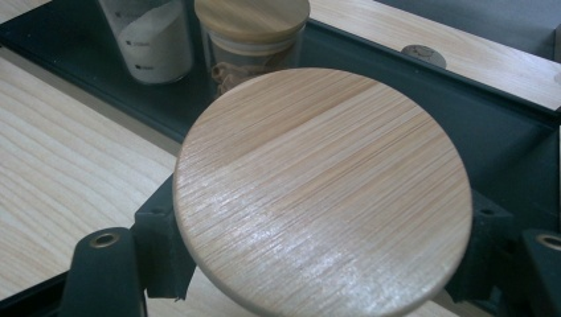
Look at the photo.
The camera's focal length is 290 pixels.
Question: Give me the depth of the white-powder jar at (148, 36). Report lengths in cm. Return JSON.
Answer: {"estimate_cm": 19.5}

Question: Give me the depth of point (66, 107). Report lengths in cm. Return JSON.
Answer: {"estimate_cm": 21.9}

Question: Give me the depth of the capped jar at (256, 31). Report lengths in cm. Return JSON.
Answer: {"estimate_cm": 14.9}

Question: Give me the depth of point (510, 205). Report lengths in cm. Return JSON.
Answer: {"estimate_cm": 19.3}

Question: Give me the depth of point (113, 222). Report lengths in cm. Return JSON.
Answer: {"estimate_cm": 17.2}

Question: Give me the depth of point (13, 120). Report lengths in cm. Return JSON.
Answer: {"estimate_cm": 20.8}

Question: does point (375, 71) sit closer to the lens than point (25, 197) does
Return JSON.
Answer: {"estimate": false}

Question: What's the camera's distance to point (545, 159)? Report lengths in cm. Return JSON.
Answer: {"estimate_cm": 21.8}

